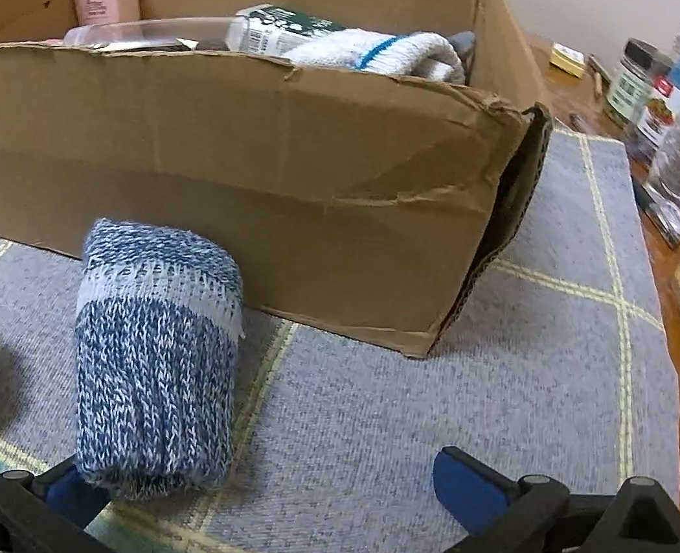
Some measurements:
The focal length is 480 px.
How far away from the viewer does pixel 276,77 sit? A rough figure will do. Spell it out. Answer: ten centimetres
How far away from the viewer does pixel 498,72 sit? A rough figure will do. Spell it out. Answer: fifteen centimetres
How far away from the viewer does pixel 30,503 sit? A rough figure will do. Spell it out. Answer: seven centimetres
